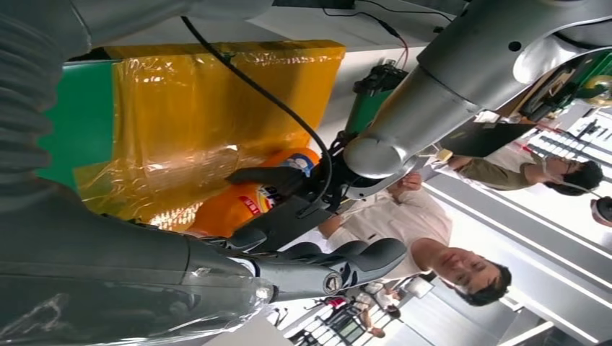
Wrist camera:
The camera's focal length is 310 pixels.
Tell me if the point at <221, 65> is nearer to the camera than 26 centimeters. No.
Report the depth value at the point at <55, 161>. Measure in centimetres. Roughly 28.6 centimeters.
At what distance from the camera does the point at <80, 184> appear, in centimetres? Roughly 31.4 centimeters.
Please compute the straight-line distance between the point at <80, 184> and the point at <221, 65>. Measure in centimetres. Roughly 19.4 centimeters.
